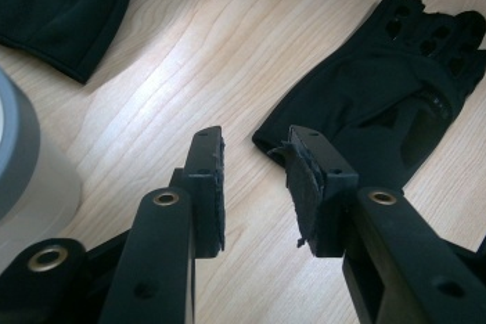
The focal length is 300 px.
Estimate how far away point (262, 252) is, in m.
0.179
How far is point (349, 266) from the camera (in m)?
0.078
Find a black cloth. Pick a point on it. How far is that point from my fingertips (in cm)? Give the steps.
Where the fingertips would meet: at (262, 163), depth ≈ 11.2 cm
Black cloth: at (378, 97), depth ≈ 20.6 cm
Forward = object depth - fingertip depth = 20.6 - 11.2 = 9.4 cm
Right of the fingertips ≈ 8.9 cm
Down from the fingertips ≈ -4.4 cm
Straight-line distance = √(forward² + right² + down²) = √(9.4² + 8.9² + (-4.4)²) = 13.7 cm
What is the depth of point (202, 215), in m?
0.084
